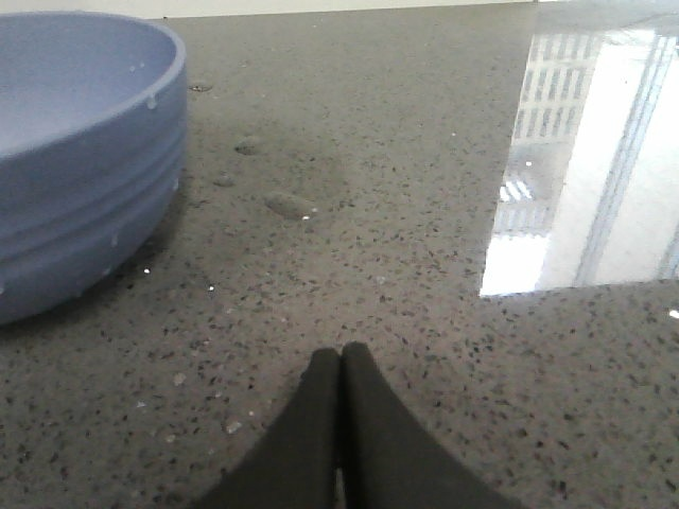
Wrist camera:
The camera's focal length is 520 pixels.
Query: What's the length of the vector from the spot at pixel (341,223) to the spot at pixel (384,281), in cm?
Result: 4 cm
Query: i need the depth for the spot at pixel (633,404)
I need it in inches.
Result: 6 in
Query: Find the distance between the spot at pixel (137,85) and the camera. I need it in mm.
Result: 212 mm
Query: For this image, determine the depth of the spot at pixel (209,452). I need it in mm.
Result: 138 mm
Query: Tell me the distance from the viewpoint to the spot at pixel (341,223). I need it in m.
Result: 0.22 m
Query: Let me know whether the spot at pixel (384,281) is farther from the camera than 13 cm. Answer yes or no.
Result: yes
